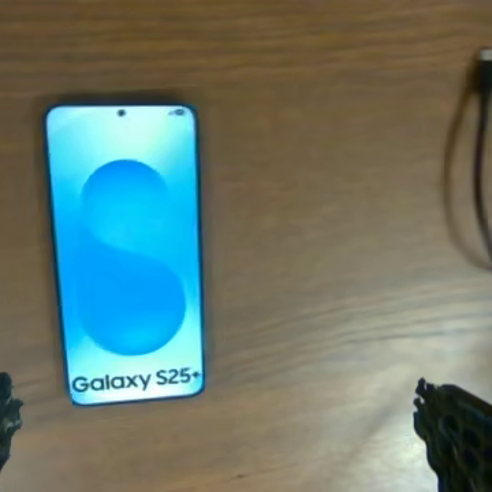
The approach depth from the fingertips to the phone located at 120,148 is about 15.0 cm.
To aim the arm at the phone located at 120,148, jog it 5.2 cm left and 1.9 cm up.
